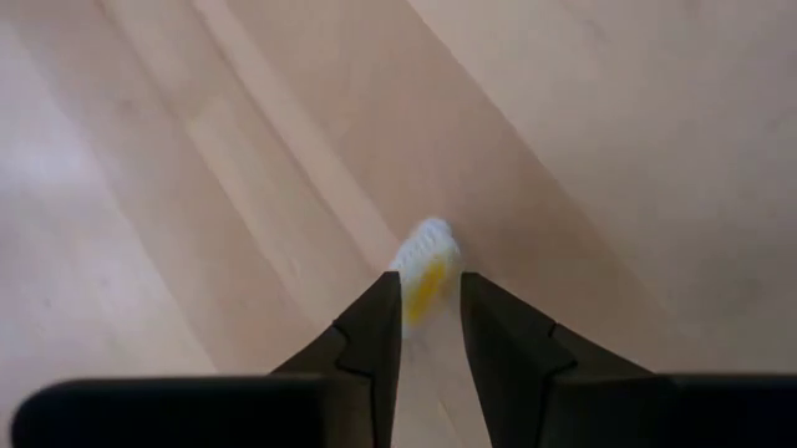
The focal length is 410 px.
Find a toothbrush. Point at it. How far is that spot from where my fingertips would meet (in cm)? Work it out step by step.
Where the fingertips would meet: at (435, 289), depth ~ 10.9 cm
Toothbrush: at (425, 275), depth ~ 12.2 cm
Ahead = object depth - fingertip depth = 12.2 - 10.9 = 1.3 cm
Right of the fingertips ~ -0.2 cm
Down from the fingertips ~ -0.2 cm
Distance = sqrt(ahead**2 + right**2 + down**2) = sqrt(1.3**2 + (-0.2)**2 + (-0.2)**2) = 1.3 cm
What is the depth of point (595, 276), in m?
0.106
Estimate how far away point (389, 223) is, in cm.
12.6
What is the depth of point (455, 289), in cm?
11.9
